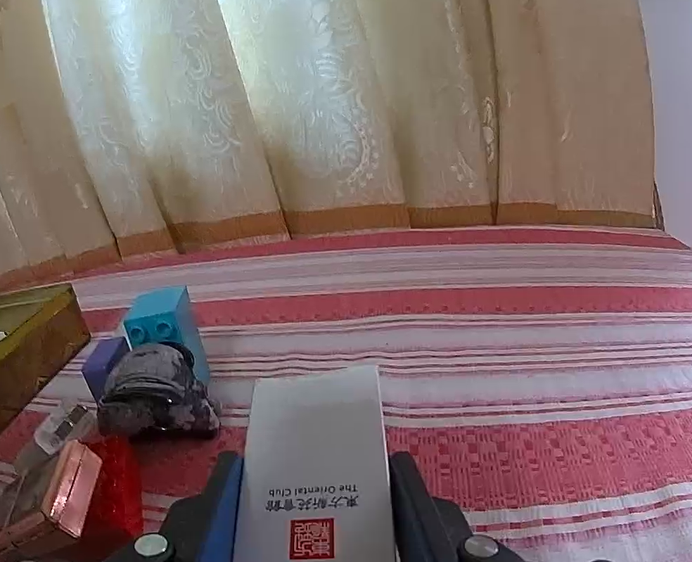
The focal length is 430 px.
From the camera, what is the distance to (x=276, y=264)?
0.457 m

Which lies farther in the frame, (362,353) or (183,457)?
(362,353)

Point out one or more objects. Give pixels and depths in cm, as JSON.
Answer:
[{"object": "white printed box", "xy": [318, 494], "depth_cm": 9.8}]

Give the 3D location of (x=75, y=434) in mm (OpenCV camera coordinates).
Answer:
(-131, 70, 169)

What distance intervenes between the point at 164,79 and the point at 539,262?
48.0 cm

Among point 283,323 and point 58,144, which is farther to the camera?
point 58,144

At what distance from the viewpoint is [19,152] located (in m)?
0.487

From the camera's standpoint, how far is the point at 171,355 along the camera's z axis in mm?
201

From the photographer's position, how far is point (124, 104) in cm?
48.8

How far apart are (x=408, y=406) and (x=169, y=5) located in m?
0.500

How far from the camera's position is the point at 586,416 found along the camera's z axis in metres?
0.193

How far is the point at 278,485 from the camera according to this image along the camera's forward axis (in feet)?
0.329

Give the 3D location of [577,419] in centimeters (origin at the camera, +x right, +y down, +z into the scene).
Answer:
(12.1, 6.6, 19.1)

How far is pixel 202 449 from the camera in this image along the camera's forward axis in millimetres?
199

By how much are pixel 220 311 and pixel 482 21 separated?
0.430 meters

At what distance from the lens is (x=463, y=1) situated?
408 mm

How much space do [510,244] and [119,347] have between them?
394 mm

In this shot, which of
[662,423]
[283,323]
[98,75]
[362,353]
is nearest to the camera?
[662,423]
